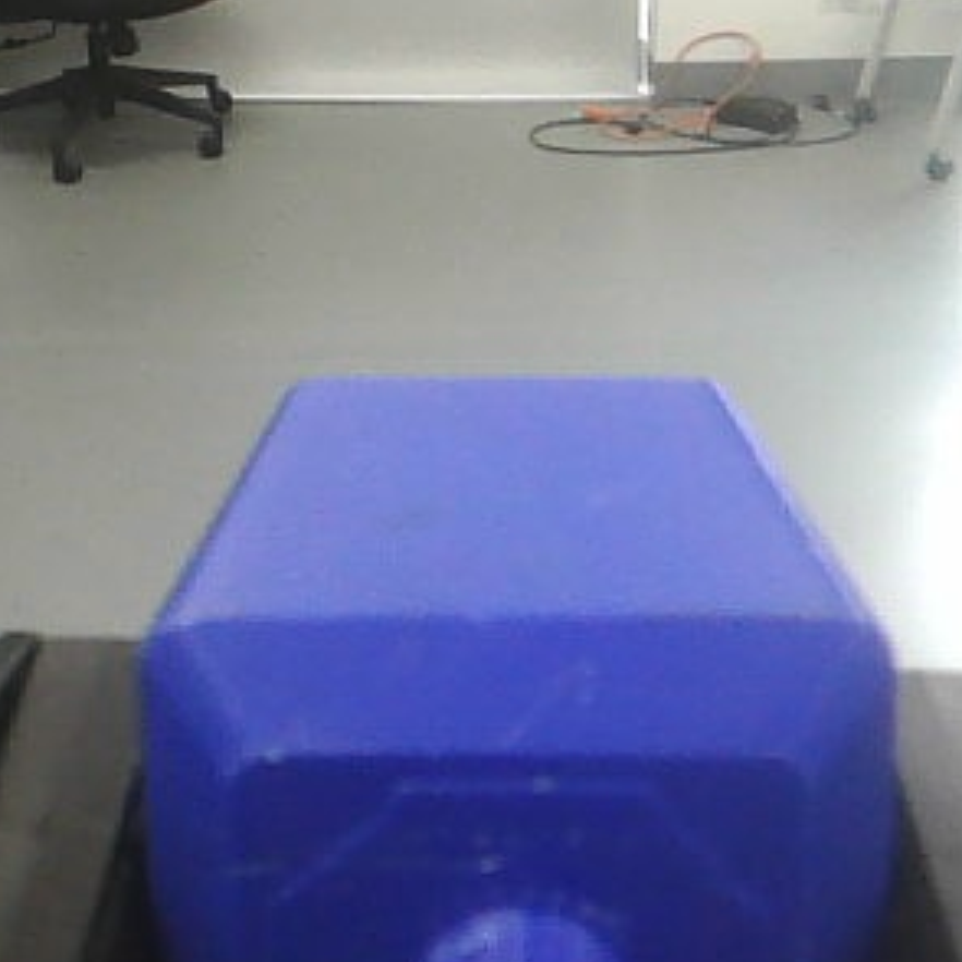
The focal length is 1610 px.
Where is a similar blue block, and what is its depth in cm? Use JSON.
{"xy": [525, 538], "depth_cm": 9.9}
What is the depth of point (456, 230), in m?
3.060
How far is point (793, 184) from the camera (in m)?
3.263
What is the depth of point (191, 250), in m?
2.990
